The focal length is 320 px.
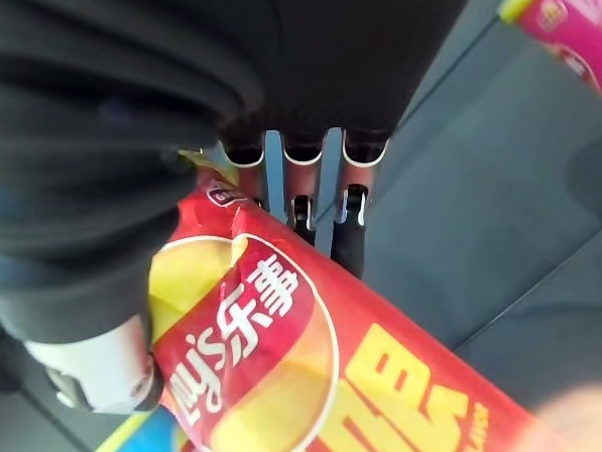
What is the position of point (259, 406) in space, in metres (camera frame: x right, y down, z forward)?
(-0.011, 0.046, 0.079)

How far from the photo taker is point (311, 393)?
0.261 ft

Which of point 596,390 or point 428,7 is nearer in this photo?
point 428,7

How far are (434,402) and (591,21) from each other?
180mm

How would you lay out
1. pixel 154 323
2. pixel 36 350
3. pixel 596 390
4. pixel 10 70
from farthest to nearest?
pixel 596 390
pixel 154 323
pixel 36 350
pixel 10 70

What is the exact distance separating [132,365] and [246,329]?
0.097 ft

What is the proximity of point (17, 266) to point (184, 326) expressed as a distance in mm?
47

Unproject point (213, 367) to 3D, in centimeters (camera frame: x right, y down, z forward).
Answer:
(-2.4, 3.9, 8.4)

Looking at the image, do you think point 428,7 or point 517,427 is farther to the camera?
point 517,427

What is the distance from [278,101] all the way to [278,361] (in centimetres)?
6.7

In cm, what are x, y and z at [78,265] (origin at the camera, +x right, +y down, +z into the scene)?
(-4.2, 0.8, 5.8)

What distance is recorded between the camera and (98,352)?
2.72 inches

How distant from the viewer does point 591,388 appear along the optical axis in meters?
0.212

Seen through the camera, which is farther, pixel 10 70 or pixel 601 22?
pixel 601 22

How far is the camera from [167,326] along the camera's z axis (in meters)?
0.092

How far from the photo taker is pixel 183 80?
57mm

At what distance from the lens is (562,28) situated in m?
0.156

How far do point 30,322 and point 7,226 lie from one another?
21mm

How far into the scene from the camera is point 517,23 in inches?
6.72

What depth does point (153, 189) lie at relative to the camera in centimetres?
6.3

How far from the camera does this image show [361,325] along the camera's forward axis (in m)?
0.086

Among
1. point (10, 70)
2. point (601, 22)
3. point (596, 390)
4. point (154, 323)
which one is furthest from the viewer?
point (596, 390)

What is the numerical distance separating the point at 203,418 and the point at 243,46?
9.1 centimetres
